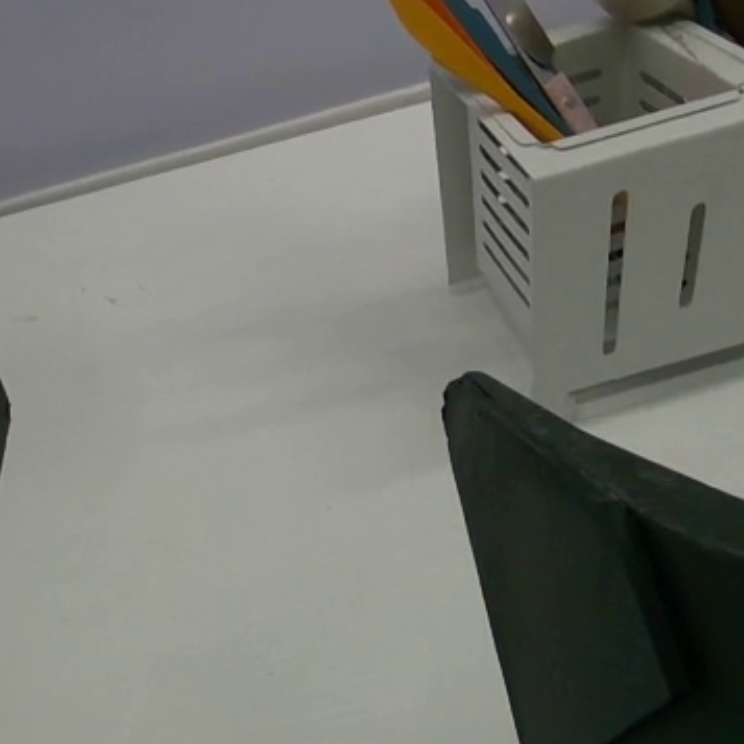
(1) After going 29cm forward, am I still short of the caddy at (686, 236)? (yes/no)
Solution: no
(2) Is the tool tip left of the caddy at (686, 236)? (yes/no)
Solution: yes
